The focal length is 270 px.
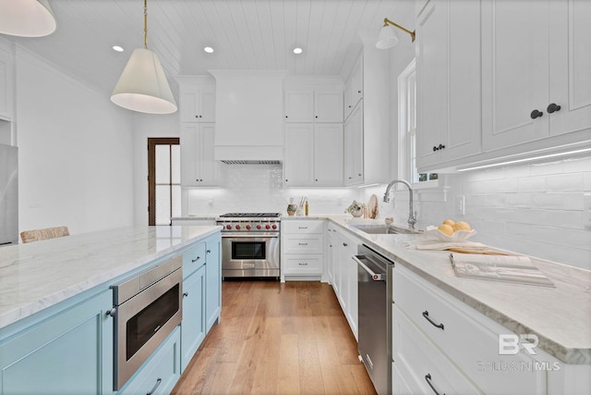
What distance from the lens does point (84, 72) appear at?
382cm

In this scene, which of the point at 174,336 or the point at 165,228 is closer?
the point at 174,336

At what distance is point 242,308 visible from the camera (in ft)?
9.40

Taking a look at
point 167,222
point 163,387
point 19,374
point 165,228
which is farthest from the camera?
point 167,222

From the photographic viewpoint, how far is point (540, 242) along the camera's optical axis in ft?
4.00

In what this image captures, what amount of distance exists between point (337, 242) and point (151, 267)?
200 cm

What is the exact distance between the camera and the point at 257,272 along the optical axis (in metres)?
3.81

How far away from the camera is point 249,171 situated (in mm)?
4480

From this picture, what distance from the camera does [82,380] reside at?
0.89 m

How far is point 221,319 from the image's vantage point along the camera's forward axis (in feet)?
8.53

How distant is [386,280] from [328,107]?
3.28 meters

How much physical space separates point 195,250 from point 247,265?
2030 mm

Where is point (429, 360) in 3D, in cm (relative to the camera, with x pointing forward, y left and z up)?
(99, -49, -59)

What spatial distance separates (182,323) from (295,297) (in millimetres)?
1743

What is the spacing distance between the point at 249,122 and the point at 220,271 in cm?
227

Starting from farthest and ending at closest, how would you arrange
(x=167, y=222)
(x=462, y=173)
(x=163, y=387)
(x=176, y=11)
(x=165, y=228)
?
1. (x=167, y=222)
2. (x=176, y=11)
3. (x=165, y=228)
4. (x=462, y=173)
5. (x=163, y=387)

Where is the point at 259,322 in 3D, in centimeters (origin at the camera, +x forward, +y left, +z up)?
(254, 33, -116)

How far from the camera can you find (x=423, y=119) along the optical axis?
1755 millimetres

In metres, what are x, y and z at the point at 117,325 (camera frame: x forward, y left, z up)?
(1.04, 0.68, -0.49)

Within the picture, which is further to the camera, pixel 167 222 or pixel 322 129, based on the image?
pixel 167 222

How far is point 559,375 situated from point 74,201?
5.12 m

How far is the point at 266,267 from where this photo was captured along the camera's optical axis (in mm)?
3811

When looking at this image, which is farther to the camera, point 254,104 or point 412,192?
point 254,104
